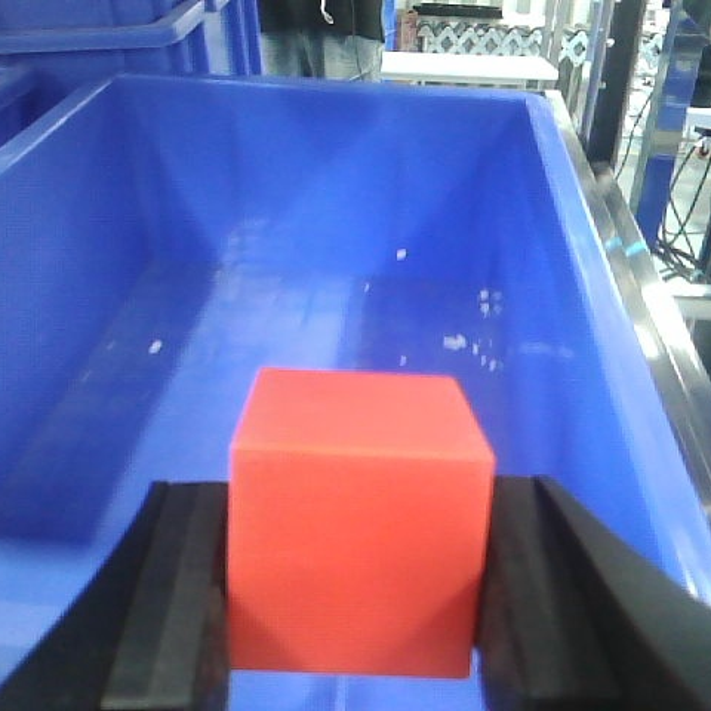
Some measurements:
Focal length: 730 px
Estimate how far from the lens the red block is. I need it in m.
0.096
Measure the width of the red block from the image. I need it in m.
0.035
